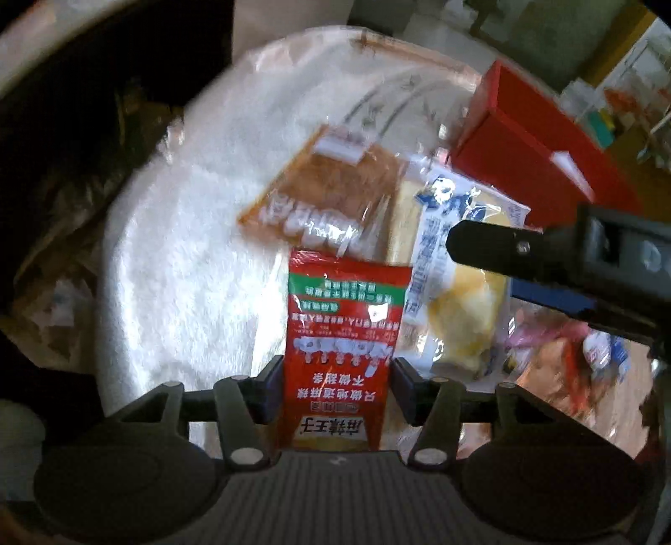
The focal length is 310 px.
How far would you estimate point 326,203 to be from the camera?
0.180 metres

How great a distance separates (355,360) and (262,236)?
9.3cm

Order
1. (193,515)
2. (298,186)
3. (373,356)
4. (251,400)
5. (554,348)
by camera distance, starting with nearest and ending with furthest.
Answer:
(193,515)
(251,400)
(373,356)
(298,186)
(554,348)

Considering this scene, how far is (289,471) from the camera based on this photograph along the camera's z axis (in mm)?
56

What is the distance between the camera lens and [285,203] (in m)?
0.176

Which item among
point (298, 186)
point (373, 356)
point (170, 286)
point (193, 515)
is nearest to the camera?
point (193, 515)

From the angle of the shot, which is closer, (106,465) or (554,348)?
(106,465)

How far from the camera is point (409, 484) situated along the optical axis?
0.052m

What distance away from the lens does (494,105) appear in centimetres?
18.8

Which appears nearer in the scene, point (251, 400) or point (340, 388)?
point (251, 400)

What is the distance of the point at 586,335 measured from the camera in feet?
0.704

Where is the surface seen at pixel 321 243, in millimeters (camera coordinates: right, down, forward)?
(-10, -26, 174)

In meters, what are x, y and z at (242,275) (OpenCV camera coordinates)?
(-0.055, -0.008, 0.170)

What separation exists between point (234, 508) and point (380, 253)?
0.150 meters

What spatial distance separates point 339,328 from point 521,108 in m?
0.375

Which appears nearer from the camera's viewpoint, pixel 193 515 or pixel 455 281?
pixel 193 515

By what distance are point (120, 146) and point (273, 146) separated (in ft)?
0.498

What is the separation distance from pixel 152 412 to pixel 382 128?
255 millimetres

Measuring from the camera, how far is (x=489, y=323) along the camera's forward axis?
0.537ft

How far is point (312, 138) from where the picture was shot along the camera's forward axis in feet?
0.676

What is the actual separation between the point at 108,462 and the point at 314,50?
1.172 feet

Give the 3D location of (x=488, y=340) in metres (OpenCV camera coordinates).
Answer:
(0.086, 0.029, 0.163)

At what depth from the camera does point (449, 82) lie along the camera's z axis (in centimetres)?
31.7
